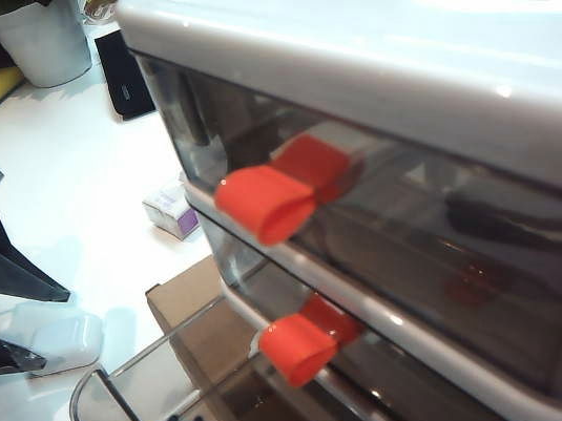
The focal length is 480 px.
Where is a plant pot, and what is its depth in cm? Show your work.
Pixel: (42, 37)
Endpoints: (9, 53), (83, 34)
Apparent size = sqrt((83 - 9)^2 + (53 - 34)^2) = 76 px
True size: about 12.9 cm
Depth = focal length * true size / apparent size = 480 * 12.9 / 76 = 81.5 cm
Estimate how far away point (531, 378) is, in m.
0.077
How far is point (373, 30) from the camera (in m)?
0.071
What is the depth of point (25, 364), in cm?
33.5
